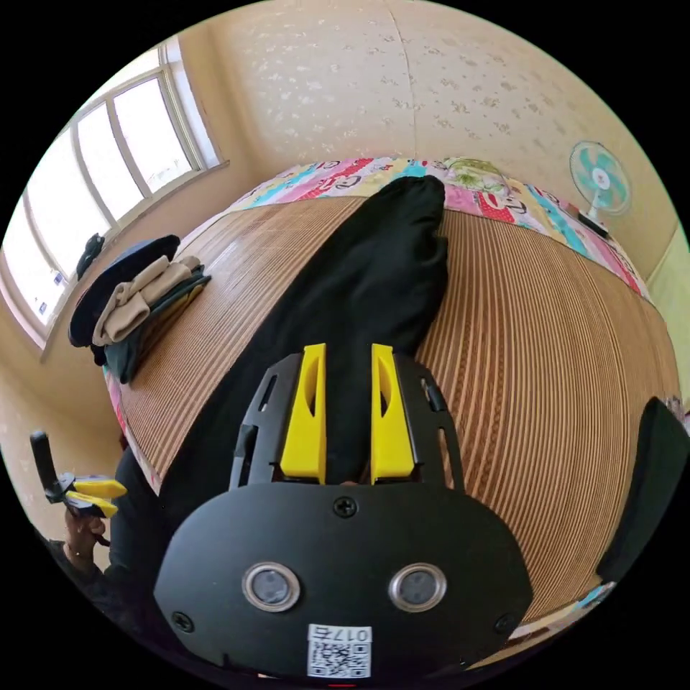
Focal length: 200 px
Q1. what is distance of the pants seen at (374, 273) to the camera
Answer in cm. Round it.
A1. about 28 centimeters

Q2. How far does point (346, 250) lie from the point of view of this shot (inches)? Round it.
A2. about 13 inches

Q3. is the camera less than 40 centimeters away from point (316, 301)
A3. yes

